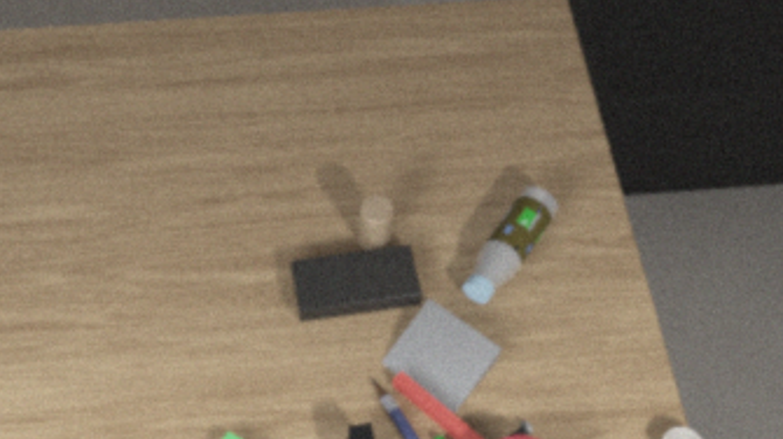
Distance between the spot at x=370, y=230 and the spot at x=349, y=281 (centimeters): 6
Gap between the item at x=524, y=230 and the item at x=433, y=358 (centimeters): 4
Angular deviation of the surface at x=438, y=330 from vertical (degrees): 71
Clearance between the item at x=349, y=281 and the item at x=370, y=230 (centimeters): 1
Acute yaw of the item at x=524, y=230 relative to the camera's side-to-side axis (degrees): 58
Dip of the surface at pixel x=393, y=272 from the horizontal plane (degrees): 0
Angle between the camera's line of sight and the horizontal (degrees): 57
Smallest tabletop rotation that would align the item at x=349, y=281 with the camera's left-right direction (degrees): 11
